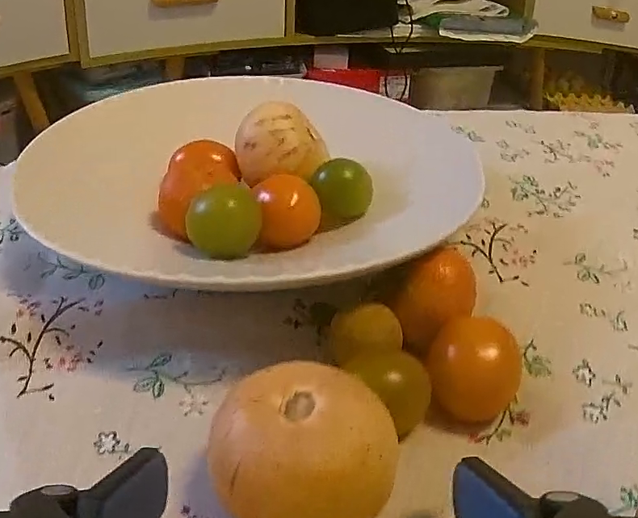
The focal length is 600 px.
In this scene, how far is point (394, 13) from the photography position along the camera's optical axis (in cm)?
109.9

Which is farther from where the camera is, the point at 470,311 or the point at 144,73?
the point at 144,73

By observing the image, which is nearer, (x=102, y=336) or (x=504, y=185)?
(x=102, y=336)

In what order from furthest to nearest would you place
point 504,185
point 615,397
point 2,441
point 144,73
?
1. point 144,73
2. point 504,185
3. point 615,397
4. point 2,441

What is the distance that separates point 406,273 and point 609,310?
10.2 centimetres

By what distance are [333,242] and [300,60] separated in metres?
0.978

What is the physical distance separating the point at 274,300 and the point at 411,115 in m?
0.140

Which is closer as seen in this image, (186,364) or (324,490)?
(324,490)

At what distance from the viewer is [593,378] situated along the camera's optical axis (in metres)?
0.206

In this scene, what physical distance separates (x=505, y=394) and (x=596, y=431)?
3.7cm

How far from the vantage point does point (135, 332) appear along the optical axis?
221mm

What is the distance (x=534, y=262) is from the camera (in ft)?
0.891

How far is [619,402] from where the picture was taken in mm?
196

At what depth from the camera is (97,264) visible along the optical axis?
184 millimetres

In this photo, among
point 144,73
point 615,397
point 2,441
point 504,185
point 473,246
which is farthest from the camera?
point 144,73

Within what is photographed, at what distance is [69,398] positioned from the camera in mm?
194

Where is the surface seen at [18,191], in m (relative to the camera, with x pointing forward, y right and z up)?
(0.227, -0.124, 0.030)

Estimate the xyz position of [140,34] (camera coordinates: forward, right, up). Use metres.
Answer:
(0.991, -0.314, 0.408)

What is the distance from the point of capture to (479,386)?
187 millimetres

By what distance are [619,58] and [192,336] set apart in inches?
65.65

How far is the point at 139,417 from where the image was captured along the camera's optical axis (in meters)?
0.190

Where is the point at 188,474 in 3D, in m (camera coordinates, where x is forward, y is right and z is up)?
(0.173, -0.040, -0.065)

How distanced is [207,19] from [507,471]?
101.3cm
